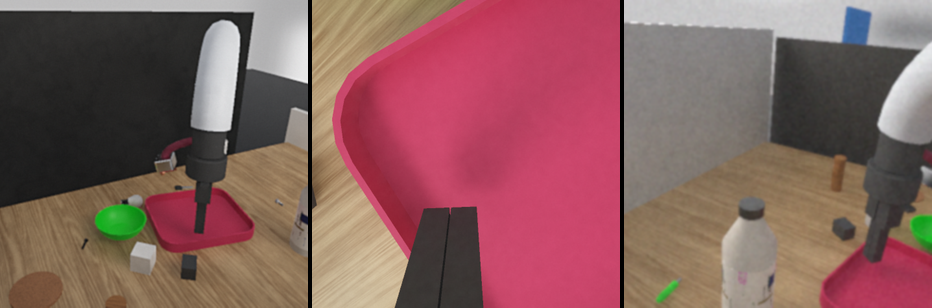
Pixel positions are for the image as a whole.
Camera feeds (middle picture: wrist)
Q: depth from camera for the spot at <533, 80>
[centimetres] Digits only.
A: 14
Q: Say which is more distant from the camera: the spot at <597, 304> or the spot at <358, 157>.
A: spot at <597, 304>
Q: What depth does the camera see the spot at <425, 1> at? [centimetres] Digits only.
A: 13
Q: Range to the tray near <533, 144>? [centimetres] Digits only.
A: 15
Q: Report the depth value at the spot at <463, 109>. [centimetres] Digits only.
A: 14
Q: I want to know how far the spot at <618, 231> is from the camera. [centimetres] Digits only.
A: 16
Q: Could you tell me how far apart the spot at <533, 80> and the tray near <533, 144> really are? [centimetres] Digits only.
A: 3
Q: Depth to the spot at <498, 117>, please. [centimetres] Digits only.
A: 14
